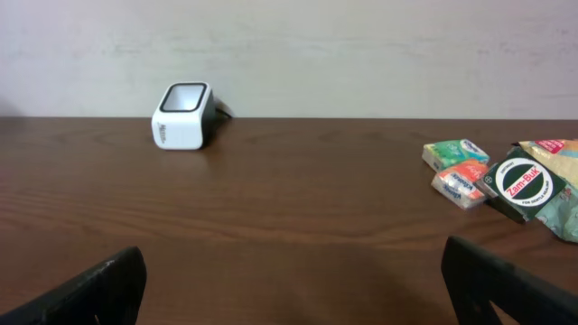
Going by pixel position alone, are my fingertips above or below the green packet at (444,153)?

below

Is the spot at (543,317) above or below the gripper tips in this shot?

below

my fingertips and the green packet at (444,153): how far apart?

about 40cm

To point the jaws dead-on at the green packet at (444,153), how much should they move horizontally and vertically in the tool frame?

right by 23cm / down by 9cm

